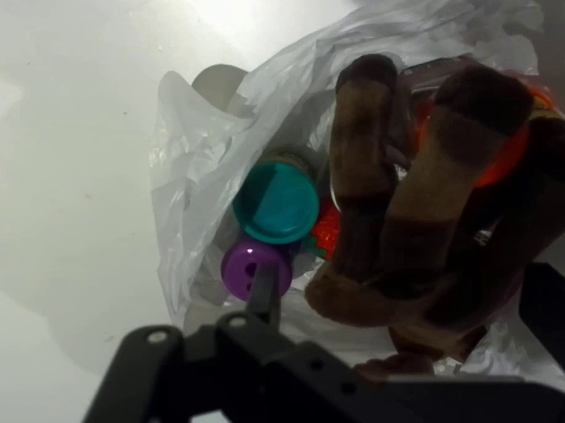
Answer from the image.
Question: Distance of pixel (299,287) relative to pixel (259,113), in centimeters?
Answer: 15.0

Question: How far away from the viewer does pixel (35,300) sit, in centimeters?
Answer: 39.5

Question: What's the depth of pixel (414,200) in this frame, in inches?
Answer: 5.8

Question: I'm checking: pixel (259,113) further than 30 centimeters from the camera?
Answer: no

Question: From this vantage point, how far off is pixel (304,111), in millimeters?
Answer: 276

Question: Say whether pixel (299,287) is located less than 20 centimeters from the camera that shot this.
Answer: no

